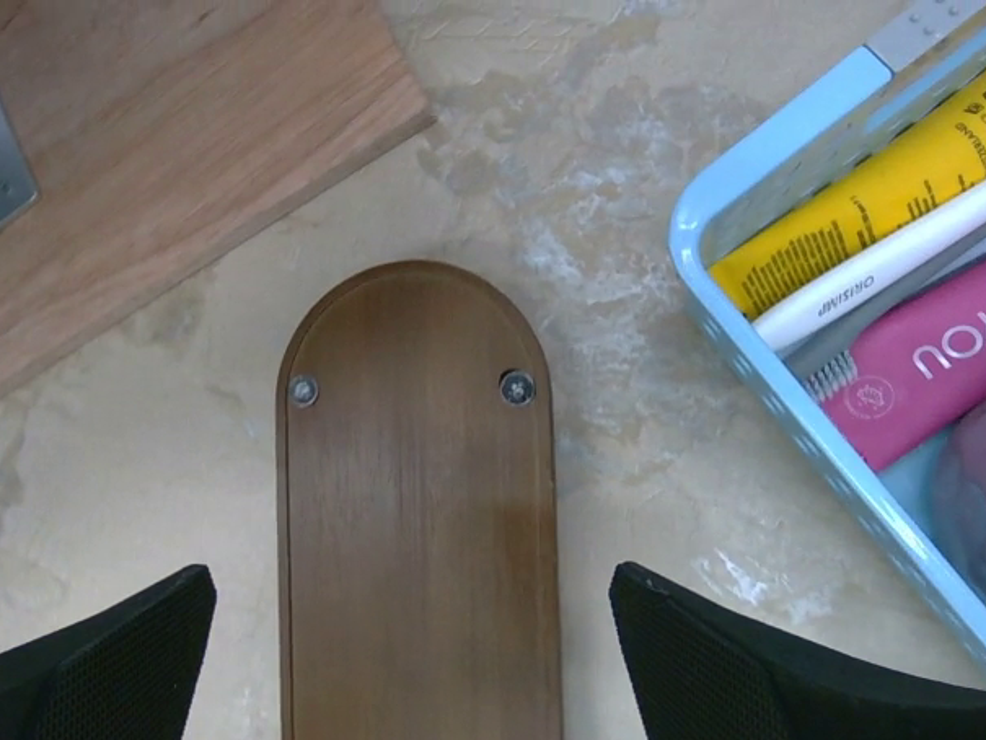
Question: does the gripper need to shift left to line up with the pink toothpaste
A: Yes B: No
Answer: B

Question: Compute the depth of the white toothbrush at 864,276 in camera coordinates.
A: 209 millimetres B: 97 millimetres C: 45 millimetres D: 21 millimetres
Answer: A

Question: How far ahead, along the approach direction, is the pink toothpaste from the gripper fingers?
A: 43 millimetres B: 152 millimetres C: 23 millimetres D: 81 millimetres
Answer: D

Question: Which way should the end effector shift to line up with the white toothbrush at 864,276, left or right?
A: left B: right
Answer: B

